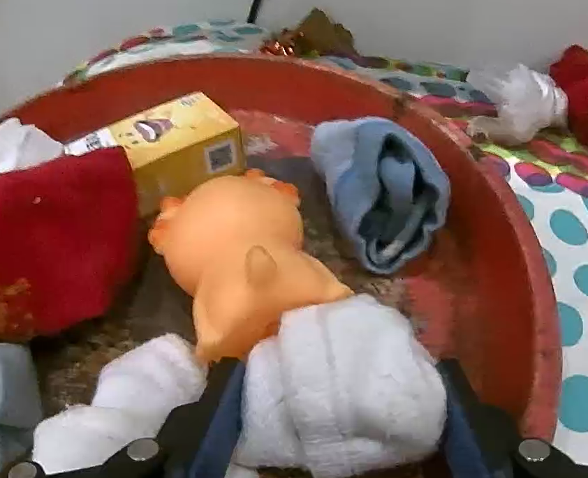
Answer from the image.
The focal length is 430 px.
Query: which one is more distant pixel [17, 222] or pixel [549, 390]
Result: pixel [17, 222]
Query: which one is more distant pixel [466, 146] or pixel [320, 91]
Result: pixel [320, 91]
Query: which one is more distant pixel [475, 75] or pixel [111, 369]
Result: pixel [475, 75]
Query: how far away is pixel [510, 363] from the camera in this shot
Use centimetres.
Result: 11.5
